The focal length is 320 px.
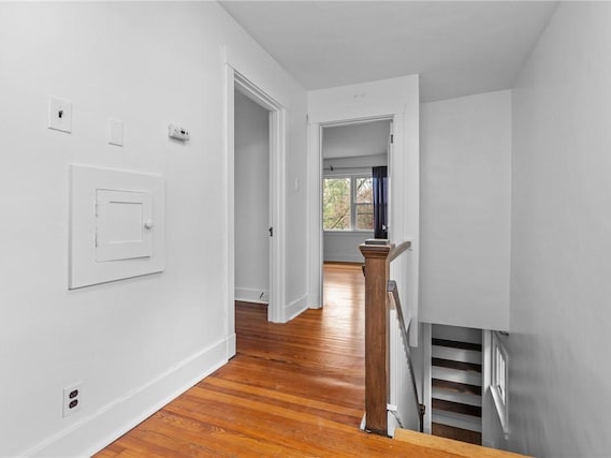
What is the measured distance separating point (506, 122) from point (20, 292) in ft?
14.0

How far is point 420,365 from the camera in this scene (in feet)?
15.3

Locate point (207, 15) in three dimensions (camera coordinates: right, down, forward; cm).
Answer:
(-60, -133, 202)

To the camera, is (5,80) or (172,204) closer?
(5,80)

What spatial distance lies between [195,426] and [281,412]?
41cm

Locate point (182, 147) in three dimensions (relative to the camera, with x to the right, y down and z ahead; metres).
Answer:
(-0.70, -0.47, 1.86)

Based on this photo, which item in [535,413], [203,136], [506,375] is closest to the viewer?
[203,136]

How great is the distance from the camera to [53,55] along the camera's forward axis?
1.26 metres

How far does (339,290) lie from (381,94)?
8.67 feet

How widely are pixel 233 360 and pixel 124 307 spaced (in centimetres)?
95

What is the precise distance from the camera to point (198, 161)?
1965mm

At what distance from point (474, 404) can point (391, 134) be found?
424 cm

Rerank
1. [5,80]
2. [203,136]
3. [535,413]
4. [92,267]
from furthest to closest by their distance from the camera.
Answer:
1. [535,413]
2. [203,136]
3. [92,267]
4. [5,80]

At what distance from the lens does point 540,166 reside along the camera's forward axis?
2.52 m

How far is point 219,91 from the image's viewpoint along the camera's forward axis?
7.01ft

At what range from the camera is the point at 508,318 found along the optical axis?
3.55 m

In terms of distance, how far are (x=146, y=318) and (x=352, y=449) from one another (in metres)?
1.16

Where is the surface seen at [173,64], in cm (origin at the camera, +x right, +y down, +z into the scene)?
(-72, -90, 179)

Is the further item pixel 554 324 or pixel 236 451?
pixel 554 324

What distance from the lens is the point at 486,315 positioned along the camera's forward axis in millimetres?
3622

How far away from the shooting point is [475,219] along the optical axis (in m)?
3.69

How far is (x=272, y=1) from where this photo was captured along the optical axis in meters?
2.07

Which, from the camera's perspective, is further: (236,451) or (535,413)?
(535,413)
